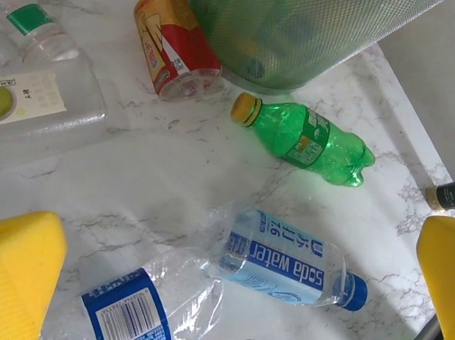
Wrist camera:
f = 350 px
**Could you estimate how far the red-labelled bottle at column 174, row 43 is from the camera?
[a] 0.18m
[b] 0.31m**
[b] 0.31m

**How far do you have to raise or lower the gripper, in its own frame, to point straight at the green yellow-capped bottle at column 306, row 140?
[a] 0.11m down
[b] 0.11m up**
[a] 0.11m down

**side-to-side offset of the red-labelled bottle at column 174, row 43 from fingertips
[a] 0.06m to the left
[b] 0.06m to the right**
[a] 0.06m to the left

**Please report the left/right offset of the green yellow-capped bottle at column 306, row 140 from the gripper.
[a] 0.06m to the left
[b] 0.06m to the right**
[b] 0.06m to the right

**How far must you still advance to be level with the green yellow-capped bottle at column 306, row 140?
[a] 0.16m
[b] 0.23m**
[b] 0.23m

